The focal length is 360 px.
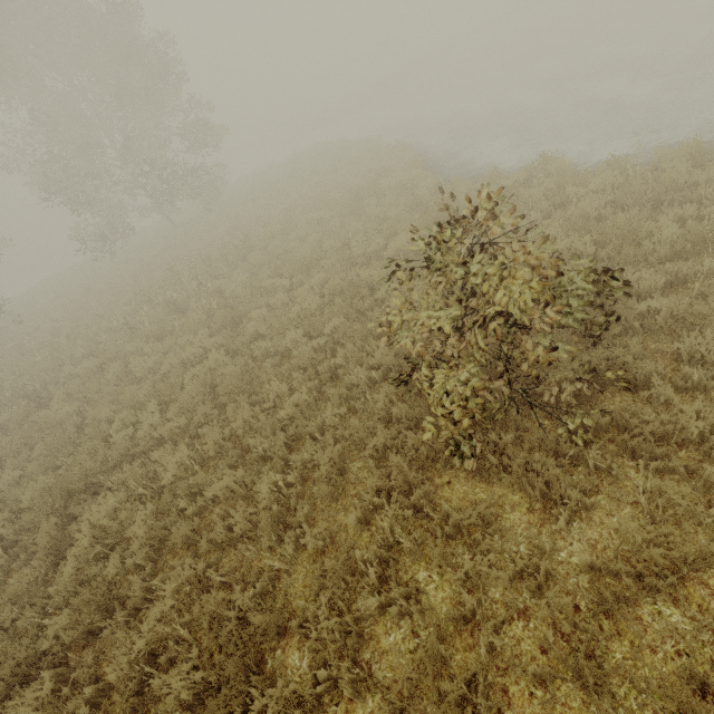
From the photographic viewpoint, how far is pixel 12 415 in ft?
34.5

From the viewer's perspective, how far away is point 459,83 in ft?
97.0

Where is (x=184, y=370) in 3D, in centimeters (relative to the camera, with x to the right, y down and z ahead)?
(-407, 33, 843)

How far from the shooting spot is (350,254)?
33.4ft

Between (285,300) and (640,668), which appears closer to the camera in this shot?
(640,668)

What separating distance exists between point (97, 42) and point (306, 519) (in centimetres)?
2466

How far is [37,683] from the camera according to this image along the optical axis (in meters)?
4.15

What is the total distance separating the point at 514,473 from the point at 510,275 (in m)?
2.22

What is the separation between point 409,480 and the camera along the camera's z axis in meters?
4.39

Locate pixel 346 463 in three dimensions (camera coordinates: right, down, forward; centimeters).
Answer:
(-15, 155, 518)

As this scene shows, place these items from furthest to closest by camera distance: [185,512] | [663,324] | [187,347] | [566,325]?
[187,347]
[185,512]
[663,324]
[566,325]

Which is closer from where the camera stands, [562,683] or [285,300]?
[562,683]

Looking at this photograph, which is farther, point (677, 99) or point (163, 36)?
point (163, 36)

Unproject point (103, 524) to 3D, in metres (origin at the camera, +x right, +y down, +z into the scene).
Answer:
(-4.01, 2.65, 5.64)

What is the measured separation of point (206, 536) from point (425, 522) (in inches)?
118

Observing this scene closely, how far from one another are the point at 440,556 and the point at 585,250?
5.33m

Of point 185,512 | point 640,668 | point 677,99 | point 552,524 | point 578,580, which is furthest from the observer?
point 677,99

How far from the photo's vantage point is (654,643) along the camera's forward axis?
283 centimetres

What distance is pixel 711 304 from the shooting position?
14.1ft
